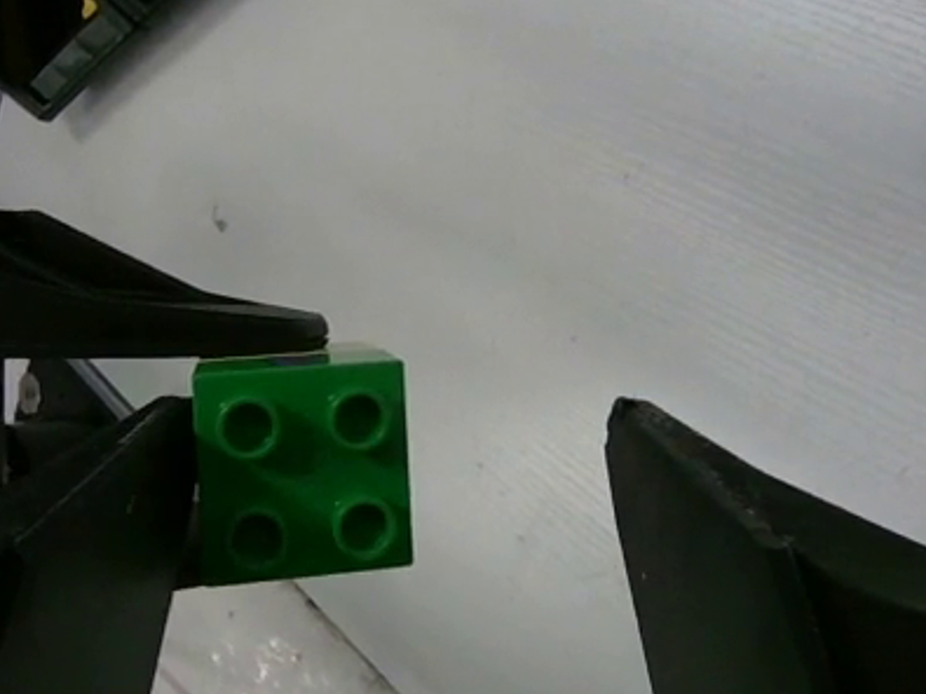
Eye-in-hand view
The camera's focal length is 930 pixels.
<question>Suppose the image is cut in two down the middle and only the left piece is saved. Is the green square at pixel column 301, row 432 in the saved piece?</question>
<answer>yes</answer>
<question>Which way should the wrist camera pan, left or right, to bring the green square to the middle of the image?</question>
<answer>left</answer>
